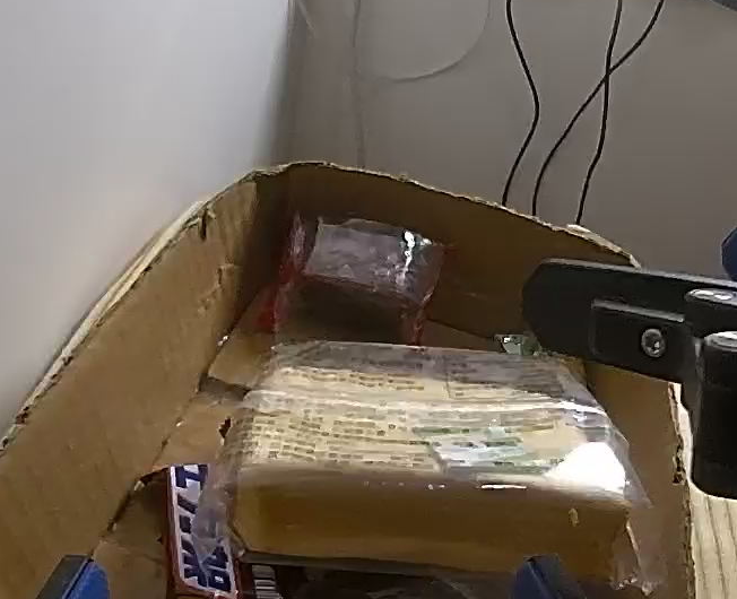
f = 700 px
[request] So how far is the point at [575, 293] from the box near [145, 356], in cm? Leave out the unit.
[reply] 14.3
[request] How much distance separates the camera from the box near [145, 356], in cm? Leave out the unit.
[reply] 21.8
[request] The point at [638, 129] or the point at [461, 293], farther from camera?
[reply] point at [638, 129]
